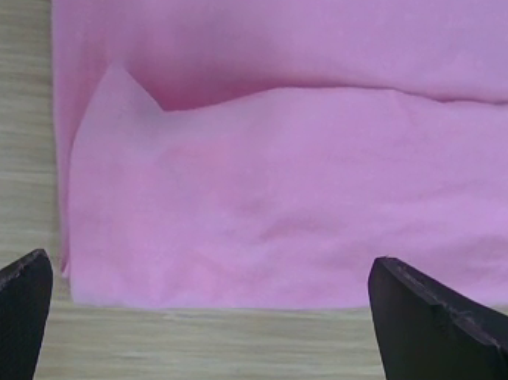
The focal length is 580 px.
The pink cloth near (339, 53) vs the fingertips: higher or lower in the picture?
The pink cloth near (339, 53) is higher in the picture.

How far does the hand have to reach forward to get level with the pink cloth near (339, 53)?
That'd be 13.5 cm.

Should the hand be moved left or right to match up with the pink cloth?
I'd say right.

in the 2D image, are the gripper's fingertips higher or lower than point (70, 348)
The gripper's fingertips are higher in the 2D image.

